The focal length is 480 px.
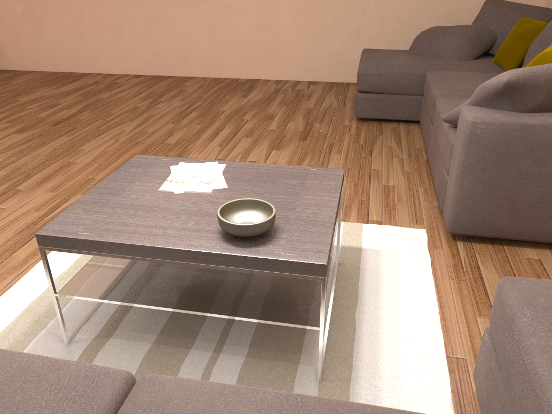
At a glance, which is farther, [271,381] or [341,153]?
[341,153]

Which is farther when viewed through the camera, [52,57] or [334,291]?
[52,57]

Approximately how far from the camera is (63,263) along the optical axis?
2.62 meters

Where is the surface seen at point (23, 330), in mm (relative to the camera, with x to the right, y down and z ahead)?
(-1132, 552, 2143)

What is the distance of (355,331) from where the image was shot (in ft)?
6.97

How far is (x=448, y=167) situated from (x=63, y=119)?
13.2 feet

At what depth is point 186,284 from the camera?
2.01 meters

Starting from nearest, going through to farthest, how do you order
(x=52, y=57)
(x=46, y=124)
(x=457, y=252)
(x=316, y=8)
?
(x=457, y=252) < (x=46, y=124) < (x=316, y=8) < (x=52, y=57)

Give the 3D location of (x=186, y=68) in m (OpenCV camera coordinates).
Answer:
(-1.30, -2.00, 6.92)

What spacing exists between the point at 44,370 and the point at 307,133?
3.68 meters

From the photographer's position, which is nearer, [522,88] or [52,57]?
[522,88]

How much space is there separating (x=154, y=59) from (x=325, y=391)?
6.18 meters

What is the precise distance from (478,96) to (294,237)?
1.49 meters

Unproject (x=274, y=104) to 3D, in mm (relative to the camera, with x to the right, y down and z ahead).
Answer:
(-22, -1187, 5555)

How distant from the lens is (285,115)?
204 inches

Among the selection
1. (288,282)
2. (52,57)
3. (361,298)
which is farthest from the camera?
(52,57)

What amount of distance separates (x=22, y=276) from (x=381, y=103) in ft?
11.7

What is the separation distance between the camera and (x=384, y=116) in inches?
190

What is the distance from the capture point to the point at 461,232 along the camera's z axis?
2.75 meters

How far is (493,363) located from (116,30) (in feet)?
22.3

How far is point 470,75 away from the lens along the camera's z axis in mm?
4206

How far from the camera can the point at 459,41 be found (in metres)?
4.79

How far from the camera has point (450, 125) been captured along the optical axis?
3.03m
